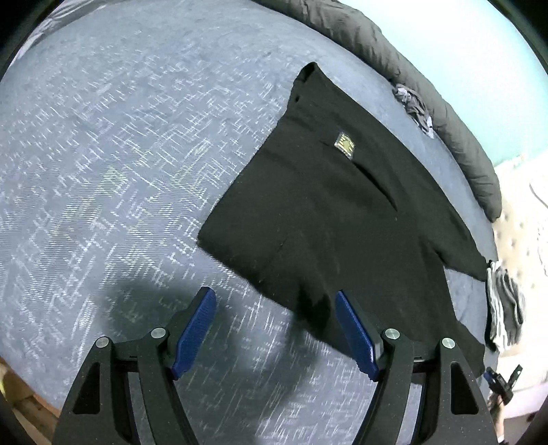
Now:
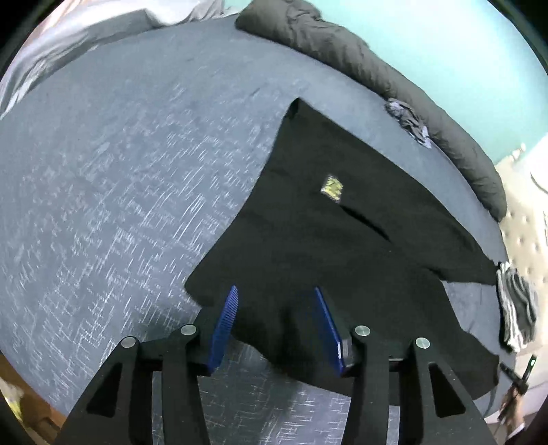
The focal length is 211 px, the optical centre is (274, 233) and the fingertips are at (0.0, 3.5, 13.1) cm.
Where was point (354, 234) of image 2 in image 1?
[363, 192]
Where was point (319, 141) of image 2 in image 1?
[332, 103]
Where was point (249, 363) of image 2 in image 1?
[252, 329]
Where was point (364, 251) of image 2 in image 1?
[372, 211]
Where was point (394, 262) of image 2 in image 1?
[398, 230]
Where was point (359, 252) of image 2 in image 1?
[367, 211]
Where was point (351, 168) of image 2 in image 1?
[362, 133]
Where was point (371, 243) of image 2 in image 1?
[378, 206]
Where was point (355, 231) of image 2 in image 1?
[364, 189]
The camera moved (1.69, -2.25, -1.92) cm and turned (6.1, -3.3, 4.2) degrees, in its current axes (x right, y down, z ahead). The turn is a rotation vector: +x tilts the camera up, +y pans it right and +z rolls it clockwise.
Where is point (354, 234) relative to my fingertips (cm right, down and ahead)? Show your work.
In image 1: (363, 192)
Lens distortion: too large to triangulate
Depth ≈ 22.8 cm
Right of the camera ≈ 9.2 cm
Down from the camera ≈ 0.1 cm
Offset = (right, down, depth) − fingertips = (9.2, 0.1, 22.8) − (0.0, 3.5, 13.1) = (9.2, -3.4, 9.7) cm
Between the fingers? no
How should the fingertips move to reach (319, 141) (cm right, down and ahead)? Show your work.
In image 1: (332, 103)
Lens distortion: too large to triangulate
Depth ≈ 28.3 cm
Right of the camera ≈ 6.6 cm
Down from the camera ≈ -13.4 cm
Offset = (right, down, depth) − fingertips = (6.6, -13.4, 28.3) − (0.0, 3.5, 13.1) = (6.6, -16.9, 15.2) cm
Between the fingers? no
